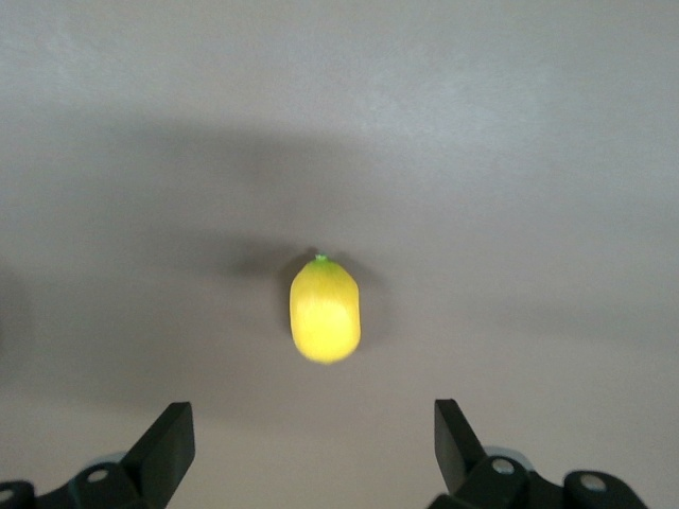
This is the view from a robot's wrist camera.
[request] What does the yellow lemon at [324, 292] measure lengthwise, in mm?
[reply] 86
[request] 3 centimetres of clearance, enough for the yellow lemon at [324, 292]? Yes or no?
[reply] No.
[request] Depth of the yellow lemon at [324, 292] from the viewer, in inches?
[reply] 12.0
